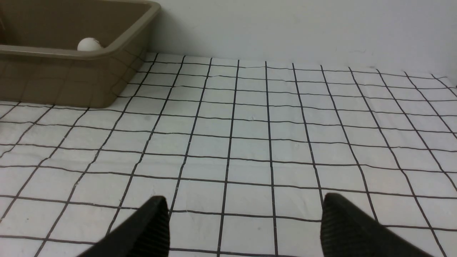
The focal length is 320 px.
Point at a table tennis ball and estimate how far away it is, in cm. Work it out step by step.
Position in the image: (89, 44)
Edges: (78, 44), (100, 44)
Span in the image = 100 - 78 = 22 px
True span ~ 3.0 cm
Distance from the camera = focal length * true span / span in the image = 320 * 3.0 / 22 = 43.6 cm
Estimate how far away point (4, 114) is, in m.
0.412
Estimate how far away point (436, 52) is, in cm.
53.9
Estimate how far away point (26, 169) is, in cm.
33.2
